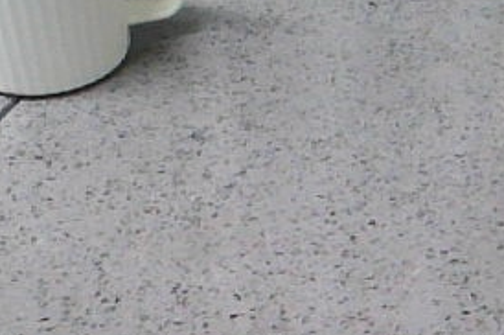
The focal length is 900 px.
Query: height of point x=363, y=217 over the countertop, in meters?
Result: 0.000 meters
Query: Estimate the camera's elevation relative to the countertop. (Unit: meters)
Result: 0.214 meters
